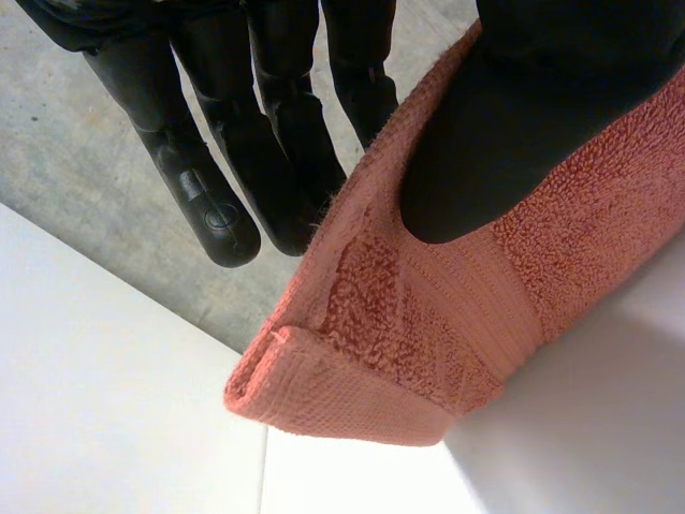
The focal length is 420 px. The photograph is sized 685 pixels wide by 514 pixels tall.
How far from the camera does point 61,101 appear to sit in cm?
56.1

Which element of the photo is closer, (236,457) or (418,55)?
(236,457)

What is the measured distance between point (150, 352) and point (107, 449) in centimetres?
15.1

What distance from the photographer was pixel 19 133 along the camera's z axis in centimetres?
56.5

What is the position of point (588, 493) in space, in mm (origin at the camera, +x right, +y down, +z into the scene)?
(94, 90, 158)

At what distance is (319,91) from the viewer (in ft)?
1.948

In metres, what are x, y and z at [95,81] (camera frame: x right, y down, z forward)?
(-0.331, -0.236, 0.562)

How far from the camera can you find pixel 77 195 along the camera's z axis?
0.592m

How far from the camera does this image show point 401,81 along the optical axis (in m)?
0.602

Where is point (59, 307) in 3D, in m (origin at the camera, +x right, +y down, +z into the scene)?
(-0.343, 0.061, 0.508)

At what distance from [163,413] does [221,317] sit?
201mm

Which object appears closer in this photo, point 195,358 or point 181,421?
point 181,421

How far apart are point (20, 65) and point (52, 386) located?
1.375 ft

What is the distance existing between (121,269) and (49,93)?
25.3 centimetres

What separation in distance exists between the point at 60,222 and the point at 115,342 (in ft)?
0.701

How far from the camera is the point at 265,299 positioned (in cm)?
66.0

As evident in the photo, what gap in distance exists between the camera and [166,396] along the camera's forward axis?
0.499 m

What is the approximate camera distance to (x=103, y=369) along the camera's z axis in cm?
47.5

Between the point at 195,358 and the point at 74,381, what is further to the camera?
the point at 195,358

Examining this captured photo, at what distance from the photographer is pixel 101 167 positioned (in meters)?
0.587

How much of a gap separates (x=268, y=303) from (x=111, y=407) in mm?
269
